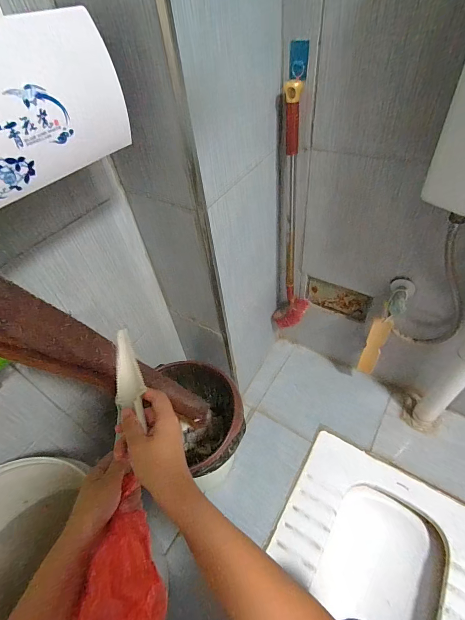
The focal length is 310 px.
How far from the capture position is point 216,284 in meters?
0.58

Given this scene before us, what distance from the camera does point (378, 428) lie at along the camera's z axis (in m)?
0.82

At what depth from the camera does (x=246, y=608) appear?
0.894 feet

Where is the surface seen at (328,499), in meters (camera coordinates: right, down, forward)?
(0.222, 0.439, 0.724)

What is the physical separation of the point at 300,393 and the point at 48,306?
28.93 inches

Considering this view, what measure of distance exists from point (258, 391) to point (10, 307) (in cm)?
73.6

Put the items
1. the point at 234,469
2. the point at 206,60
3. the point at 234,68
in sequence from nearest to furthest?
the point at 206,60
the point at 234,68
the point at 234,469

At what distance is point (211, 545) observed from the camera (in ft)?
0.96

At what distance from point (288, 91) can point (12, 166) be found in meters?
0.43

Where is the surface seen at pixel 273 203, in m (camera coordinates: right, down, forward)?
(0.089, -0.228, 0.672)

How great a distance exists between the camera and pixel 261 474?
2.533 feet

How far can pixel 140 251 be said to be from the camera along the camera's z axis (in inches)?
24.67

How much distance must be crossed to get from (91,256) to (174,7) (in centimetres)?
35.6

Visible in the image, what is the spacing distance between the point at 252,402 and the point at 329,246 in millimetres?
481

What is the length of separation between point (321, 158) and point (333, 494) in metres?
0.73

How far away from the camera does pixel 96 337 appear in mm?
382

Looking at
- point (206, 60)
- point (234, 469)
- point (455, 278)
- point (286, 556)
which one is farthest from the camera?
point (234, 469)

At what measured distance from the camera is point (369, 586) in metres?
0.65

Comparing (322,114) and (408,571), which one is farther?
(408,571)

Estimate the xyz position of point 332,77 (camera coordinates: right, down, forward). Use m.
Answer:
(0.156, -0.362, 0.488)

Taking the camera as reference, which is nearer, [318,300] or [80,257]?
[80,257]

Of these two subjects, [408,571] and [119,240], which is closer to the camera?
[119,240]

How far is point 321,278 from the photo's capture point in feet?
2.55
